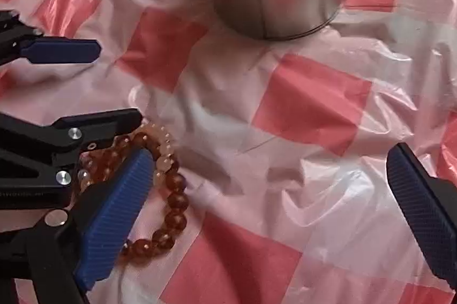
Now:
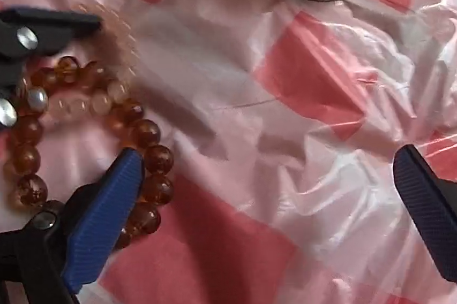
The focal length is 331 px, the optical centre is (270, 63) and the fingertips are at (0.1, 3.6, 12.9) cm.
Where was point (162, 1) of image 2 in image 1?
[176, 87]
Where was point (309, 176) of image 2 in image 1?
[309, 194]
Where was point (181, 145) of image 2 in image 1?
[208, 191]
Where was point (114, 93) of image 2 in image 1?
[161, 164]
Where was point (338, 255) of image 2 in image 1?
[346, 255]
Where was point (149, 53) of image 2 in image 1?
[174, 129]
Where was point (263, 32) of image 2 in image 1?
[253, 86]
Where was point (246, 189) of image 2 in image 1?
[257, 214]
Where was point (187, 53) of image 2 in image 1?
[200, 121]
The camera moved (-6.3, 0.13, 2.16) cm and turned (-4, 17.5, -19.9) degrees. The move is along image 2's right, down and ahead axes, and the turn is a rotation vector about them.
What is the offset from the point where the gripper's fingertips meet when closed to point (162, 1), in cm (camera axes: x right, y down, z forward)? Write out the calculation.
Match in image 1: (176, 87)
Lens distortion: small
Without the rotation = (176, 87) rotated by (4, -17.5, 19.9) degrees = (55, 8)
Disparity in x = 55 - 162 = -107 px
Pixels from centre = 55 - 270 = -215 px
Depth = (focal length × move right - pixels from centre × move ahead) / disparity = (331 × (-6.3) - (-215) × 2.16) / (-107) = (-2085.3 - (-464.4)) / (-107) = -1620.9 / (-107) = 15.1 cm
Right of the camera ≈ -5.2 cm
Down from the camera ≈ -3.0 cm
Offset = (right, down, depth) - fingertips = (-5.2, -3.0, 15.1) - (0.1, 3.6, 12.9) = (-5.3, -6.6, 2.2) cm
Between the fingers? no
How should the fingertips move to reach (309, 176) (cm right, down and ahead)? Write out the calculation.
Match in image 1: (309, 194)
Lens distortion: small
Without the rotation = (309, 194) rotated by (4, -17.5, 19.9) degrees = (166, 160)
Disparity in x = 166 - 309 = -143 px
Pixels from centre = 166 - 270 = -104 px
Depth = (focal length × move right - pixels from centre × move ahead) / disparity = (331 × (-6.3) - (-104) × 2.16) / (-143) = (-2085.3 - (-224.64)) / (-143) = -1860.66 / (-143) = 13.0 cm
Right of the camera ≈ 1.6 cm
Down from the camera ≈ 4.7 cm
Offset = (right, down, depth) - fingertips = (1.6, 4.7, 13.0) - (0.1, 3.6, 12.9) = (1.5, 1.1, 0.1) cm
Between the fingers? maybe
